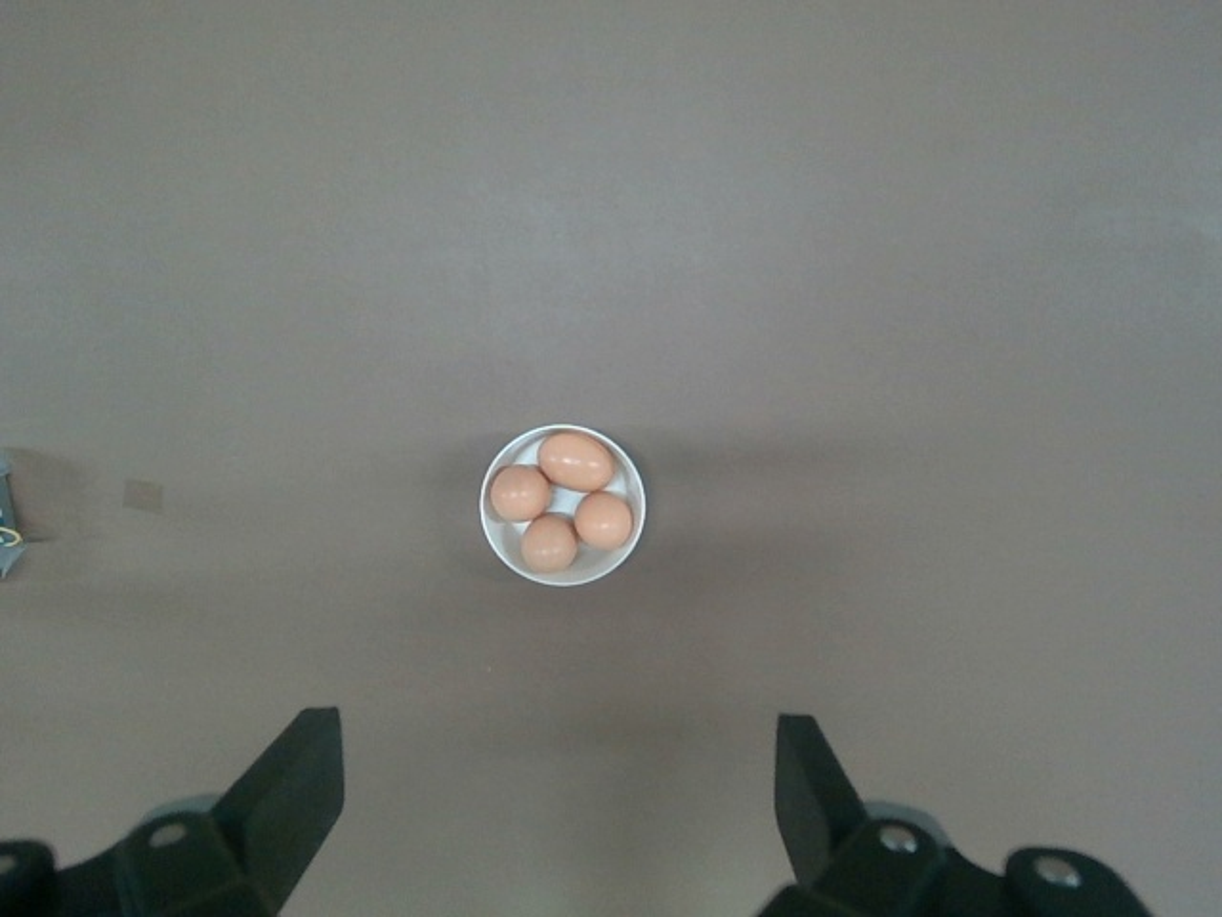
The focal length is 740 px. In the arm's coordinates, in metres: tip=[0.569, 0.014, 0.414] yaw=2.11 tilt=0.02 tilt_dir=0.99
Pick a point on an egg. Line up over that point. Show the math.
Egg: at (575, 459)
Where the gripper would land: (590, 474)
Offset right in the picture ≈ -0.011 m
Offset up in the picture ≈ 0.011 m
Picture right, in the arm's axes = (cos(yaw), sin(yaw)) = (cos(2.11), sin(2.11)) = (-0.513, 0.858)
Picture up, in the arm's axes = (-sin(yaw), cos(yaw)) = (-0.858, -0.513)
Move = offset right × picture right + offset up × picture up = -0.011 × (-0.513, 0.858) + 0.011 × (-0.858, -0.513) = (-0.004, -0.015) m
Goal = tip + move = (0.569, 0.014) + (-0.004, -0.015) = (0.565, -0.001) m
Length of the move = √((-0.004)² + (-0.015)²) = 0.016 m
Lined up to begin with (within 0.02 m)? 0.016 < 0.02, so yes
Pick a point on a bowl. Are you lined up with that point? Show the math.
Bowl: at (592, 564)
Where the gripper would land: (590, 474)
Offset right in the picture ≈ 0.000 m
Offset up in the picture ≈ -0.069 m
Picture right, in the arm's axes = (cos(yaw), sin(yaw)) = (cos(2.11), sin(2.11)) = (-0.513, 0.858)
Picture up, in the arm's axes = (-sin(yaw), cos(yaw)) = (-0.858, -0.513)
Move = offset right × picture right + offset up × picture up = 0.000 × (-0.513, 0.858) + (-0.069) × (-0.858, -0.513) = (0.059, 0.035) m
Goal = tip + move = (0.569, 0.014) + (0.059, 0.035) = (0.628, 0.049) m
Length of the move = √(0.059² + 0.035²) = 0.069 m
Lined up (within 0.02 m)? 0.069 ≥ 0.02, so no
